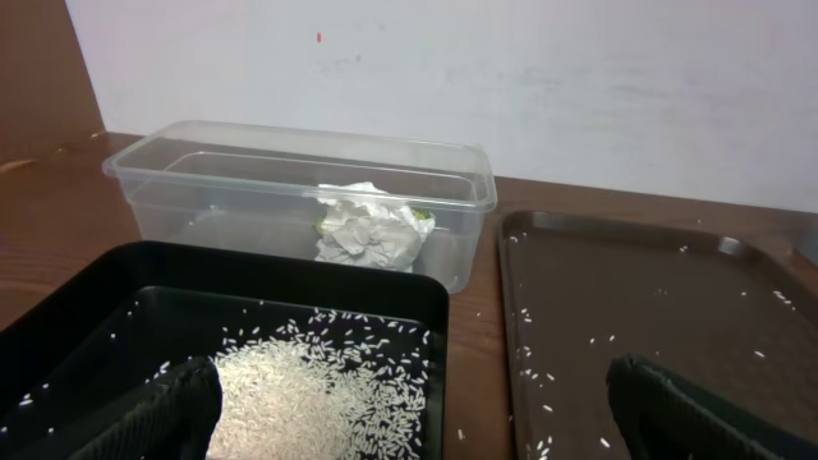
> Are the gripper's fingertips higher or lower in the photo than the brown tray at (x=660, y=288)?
Lower.
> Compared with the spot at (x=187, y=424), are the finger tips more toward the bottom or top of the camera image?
Top.
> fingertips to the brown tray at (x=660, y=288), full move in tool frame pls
Right by 24.2cm, down by 15.5cm, forward by 26.8cm.
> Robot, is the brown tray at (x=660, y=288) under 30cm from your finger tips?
No.
